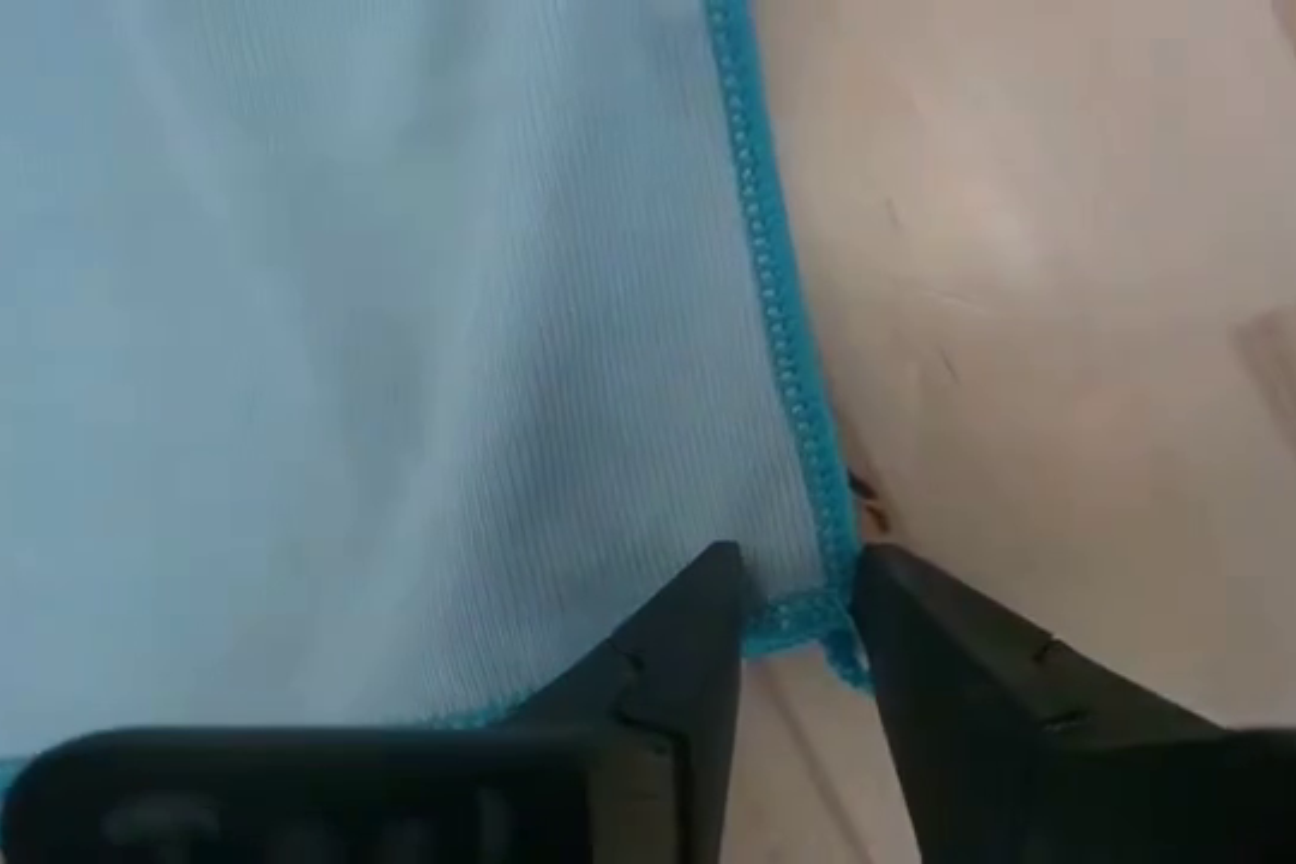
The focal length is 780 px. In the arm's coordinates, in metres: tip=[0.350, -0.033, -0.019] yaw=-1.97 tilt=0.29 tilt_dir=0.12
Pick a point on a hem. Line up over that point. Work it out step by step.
Hem: at (788, 409)
Where the gripper would land: (805, 569)
Error right in the picture ≈ -0.003 m
Error up in the picture ≈ 0.023 m
Picture right, in the arm's axes = (cos(yaw), sin(yaw)) = (cos(-1.97), sin(-1.97)) = (-0.389, -0.921)
Picture up, in the arm's axes = (-sin(yaw), cos(yaw)) = (0.921, -0.389)
Move = error right · picture right + error up · picture up = -0.003 · (-0.389, -0.921) + 0.023 · (0.921, -0.389) = (0.022, -0.006) m
New position = tip + move = (0.350, -0.033) + (0.022, -0.006) = (0.372, -0.039) m
Distance to move = √(0.022² + (-0.006)²) = 0.023 m
Lined up to begin with (within 0.02 m)? 0.023 ≥ 0.02, so no
